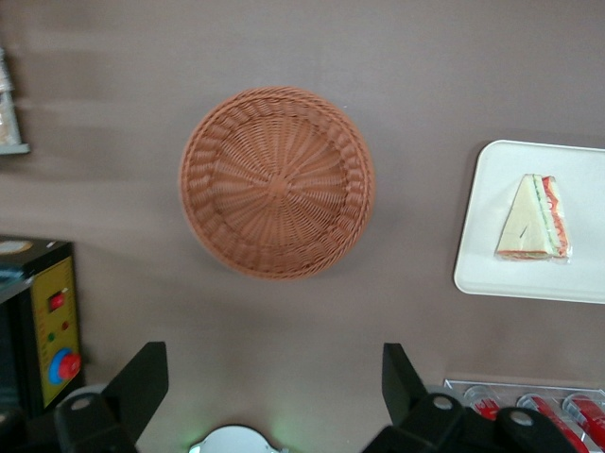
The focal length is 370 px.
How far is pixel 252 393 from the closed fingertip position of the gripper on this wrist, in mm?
617

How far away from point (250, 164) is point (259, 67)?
0.482 ft

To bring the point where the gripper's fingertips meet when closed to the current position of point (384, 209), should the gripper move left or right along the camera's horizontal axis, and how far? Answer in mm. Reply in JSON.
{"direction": "right", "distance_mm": 144}

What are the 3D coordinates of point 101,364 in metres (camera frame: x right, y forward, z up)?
(-0.390, 0.698, -0.256)

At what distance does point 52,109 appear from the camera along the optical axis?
0.574 metres

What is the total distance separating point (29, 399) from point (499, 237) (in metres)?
0.792

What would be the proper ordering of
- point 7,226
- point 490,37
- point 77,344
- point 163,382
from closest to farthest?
point 163,382 < point 490,37 < point 7,226 < point 77,344

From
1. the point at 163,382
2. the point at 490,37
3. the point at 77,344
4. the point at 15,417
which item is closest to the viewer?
the point at 15,417

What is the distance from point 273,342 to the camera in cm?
68.3

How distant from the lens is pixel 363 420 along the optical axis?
0.729 metres

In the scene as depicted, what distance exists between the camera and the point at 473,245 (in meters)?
0.627

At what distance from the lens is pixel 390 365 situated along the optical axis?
0.131 m

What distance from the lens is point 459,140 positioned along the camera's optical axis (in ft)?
1.911

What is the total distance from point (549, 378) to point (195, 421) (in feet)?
2.293

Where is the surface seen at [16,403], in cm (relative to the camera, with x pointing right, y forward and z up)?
(-42.9, 54.5, -25.6)

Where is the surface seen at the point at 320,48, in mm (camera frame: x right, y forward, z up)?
(24, 547, 274)

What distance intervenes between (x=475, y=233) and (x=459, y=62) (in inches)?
10.80

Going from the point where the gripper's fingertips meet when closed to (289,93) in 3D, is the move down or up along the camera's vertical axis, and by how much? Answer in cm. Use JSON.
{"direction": "up", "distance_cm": 24.5}

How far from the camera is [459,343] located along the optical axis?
68.2cm

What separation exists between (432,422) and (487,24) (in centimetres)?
61.4

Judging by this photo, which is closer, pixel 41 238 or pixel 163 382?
pixel 163 382

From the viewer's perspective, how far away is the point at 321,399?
0.717m

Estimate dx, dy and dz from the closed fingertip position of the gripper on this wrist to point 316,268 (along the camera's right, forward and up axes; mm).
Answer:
(30, 419, -6)

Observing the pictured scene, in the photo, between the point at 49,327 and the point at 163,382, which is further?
the point at 49,327

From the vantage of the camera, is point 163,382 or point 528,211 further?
point 528,211

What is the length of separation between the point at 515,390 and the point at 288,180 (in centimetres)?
58.8

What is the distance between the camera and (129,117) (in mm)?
576
